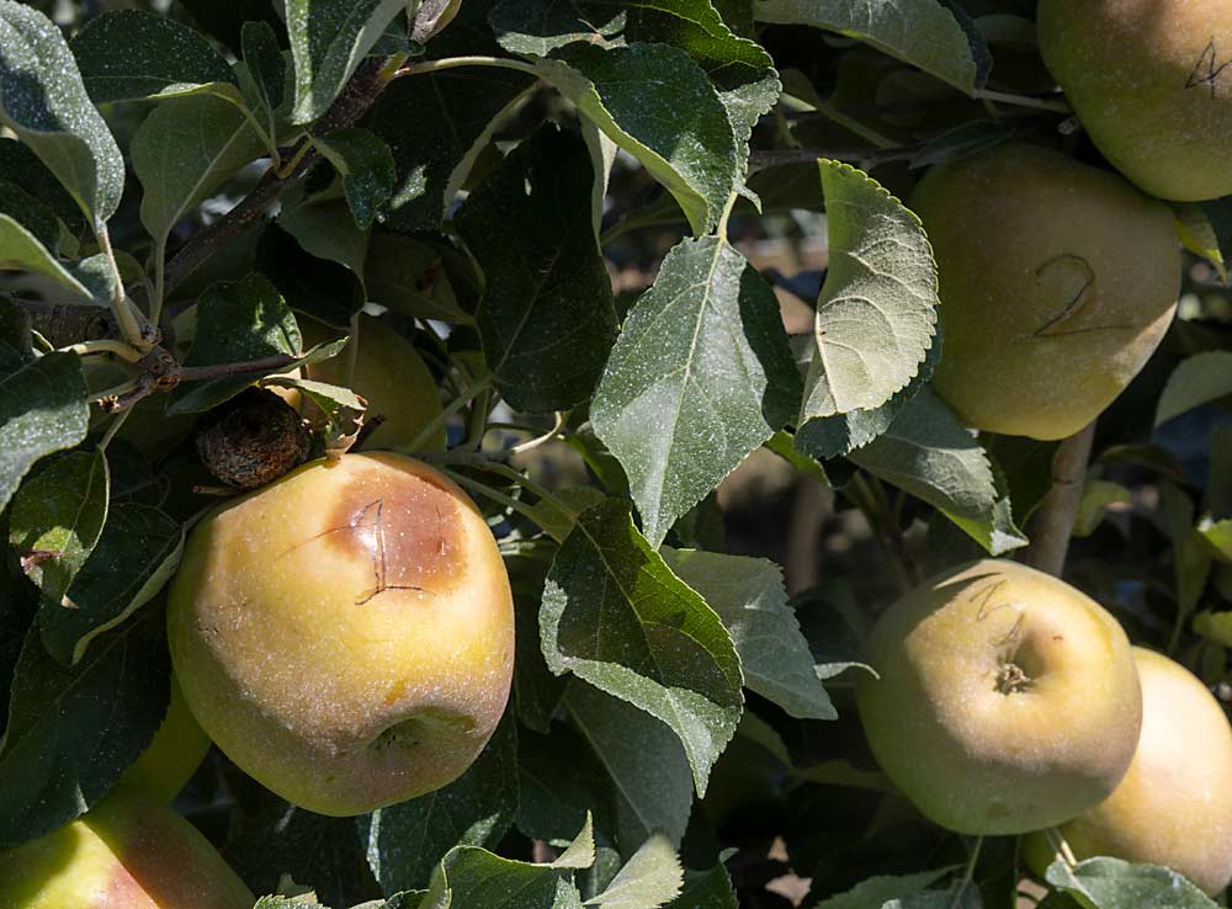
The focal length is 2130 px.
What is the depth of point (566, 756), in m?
0.575
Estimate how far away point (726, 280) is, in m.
0.517
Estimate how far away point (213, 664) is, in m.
0.466
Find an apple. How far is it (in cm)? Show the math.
Position in the image: (345, 632)
Endpoints: (338, 460), (355, 812)
Apparent span = √((355 - 338)² + (812 - 460)²) = 352 px
Actual span ≈ 7.8 cm
Distance from the camera = focal length × actual span / apparent span = 2130 × 7.8 / 352 = 47.2 cm
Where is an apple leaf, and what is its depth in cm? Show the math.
Position in the image: (694, 379)
Endpoints: (652, 545), (733, 249)
Apparent span = √((733 - 652)² + (545 - 249)²) = 307 px
Actual span ≈ 7.2 cm
Distance from the camera = focal length × actual span / apparent span = 2130 × 7.2 / 307 = 50.0 cm
